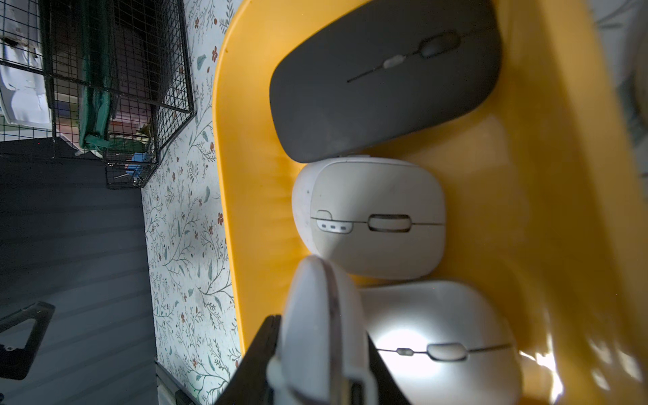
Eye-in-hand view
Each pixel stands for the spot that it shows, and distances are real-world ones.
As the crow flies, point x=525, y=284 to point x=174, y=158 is 490 mm.
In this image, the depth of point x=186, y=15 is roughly 351 mm.
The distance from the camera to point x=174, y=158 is 423 mm.
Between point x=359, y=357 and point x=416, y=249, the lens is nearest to point x=359, y=357.
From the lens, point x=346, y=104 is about 109 mm away.
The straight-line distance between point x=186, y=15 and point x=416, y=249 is 448 mm.
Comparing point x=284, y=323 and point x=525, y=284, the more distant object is point x=525, y=284.
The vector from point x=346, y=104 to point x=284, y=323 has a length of 91 mm.
